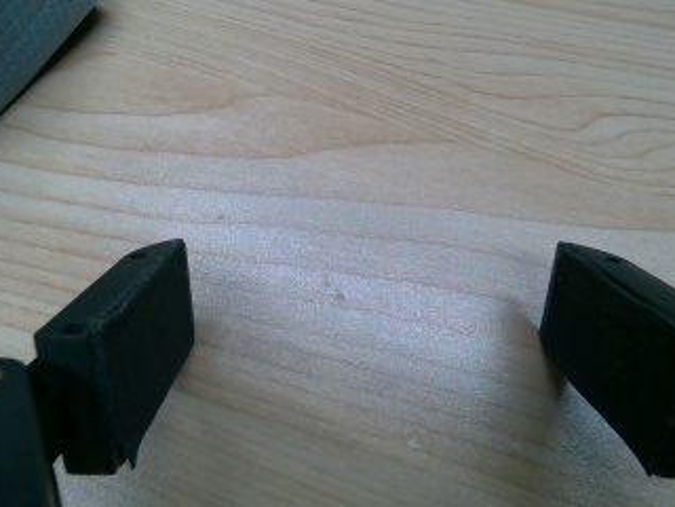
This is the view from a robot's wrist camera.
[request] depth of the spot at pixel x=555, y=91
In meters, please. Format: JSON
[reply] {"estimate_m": 0.137}
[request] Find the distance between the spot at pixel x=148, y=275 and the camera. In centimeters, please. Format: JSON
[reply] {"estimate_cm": 7.3}
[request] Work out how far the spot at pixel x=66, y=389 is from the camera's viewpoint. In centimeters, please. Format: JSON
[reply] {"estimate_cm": 6.0}
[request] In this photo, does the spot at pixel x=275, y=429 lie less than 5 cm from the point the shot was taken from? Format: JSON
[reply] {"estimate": false}
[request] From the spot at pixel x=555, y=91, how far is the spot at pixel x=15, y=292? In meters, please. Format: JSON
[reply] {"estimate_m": 0.154}
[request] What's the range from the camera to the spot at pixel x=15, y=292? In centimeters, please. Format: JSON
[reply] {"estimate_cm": 10.4}
